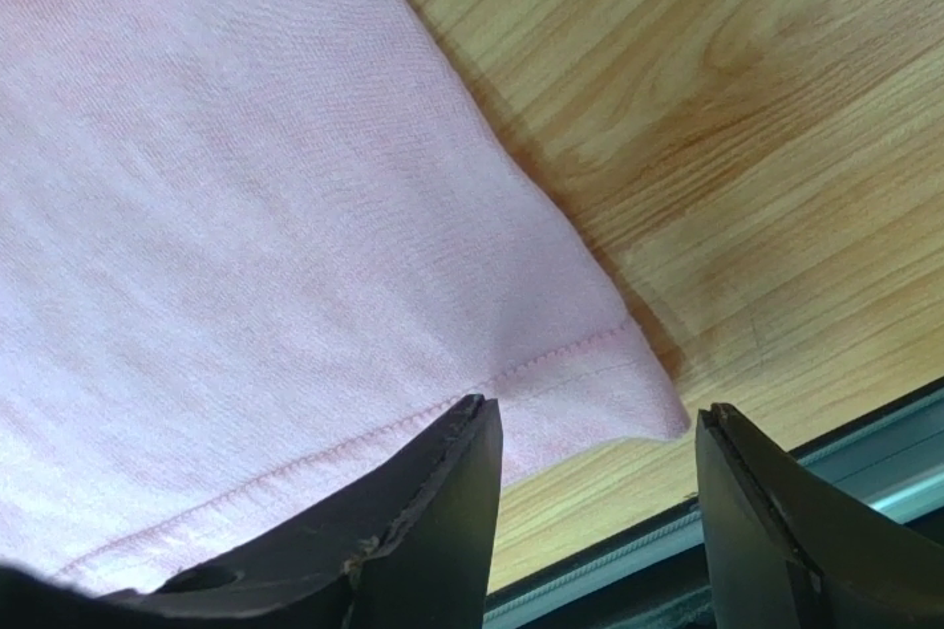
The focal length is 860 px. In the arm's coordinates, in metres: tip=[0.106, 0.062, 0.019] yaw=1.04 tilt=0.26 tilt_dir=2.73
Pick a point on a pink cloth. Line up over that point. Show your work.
Pink cloth: at (163, 242)
Where the gripper would land: (596, 389)
Offset right in the image ≈ -0.073 m
Offset up in the image ≈ 0.029 m
Image right, in the arm's axes = (cos(yaw), sin(yaw)) = (cos(1.04), sin(1.04)) = (0.506, 0.862)
Image up, in the arm's axes = (-sin(yaw), cos(yaw)) = (-0.862, 0.506)
Move = offset right · image right + offset up · image up = -0.073 · (0.506, 0.862) + 0.029 · (-0.862, 0.506) = (-0.062, -0.048) m
Target = tip + move = (0.106, 0.062) + (-0.062, -0.048) = (0.044, 0.014) m
Length of the move = √((-0.062)² + (-0.048)²) = 0.078 m
Lined up already (within 0.02 m)? 0.078 ≥ 0.02, so no
